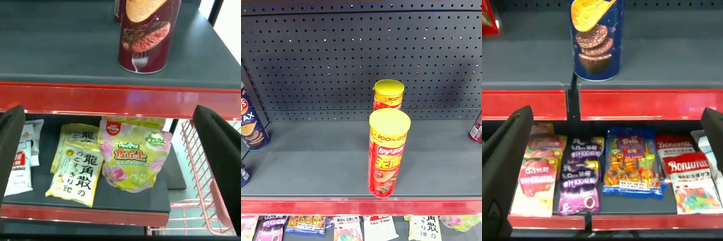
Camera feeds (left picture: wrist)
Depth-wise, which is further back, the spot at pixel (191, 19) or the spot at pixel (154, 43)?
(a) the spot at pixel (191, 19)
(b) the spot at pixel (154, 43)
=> (a)
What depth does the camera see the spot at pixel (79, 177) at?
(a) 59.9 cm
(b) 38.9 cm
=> (a)
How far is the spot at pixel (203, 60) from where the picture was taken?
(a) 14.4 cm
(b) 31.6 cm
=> (b)
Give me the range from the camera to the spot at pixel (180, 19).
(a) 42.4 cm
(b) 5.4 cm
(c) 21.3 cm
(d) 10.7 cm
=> (a)
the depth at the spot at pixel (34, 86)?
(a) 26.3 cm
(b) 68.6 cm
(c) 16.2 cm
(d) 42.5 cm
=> (a)
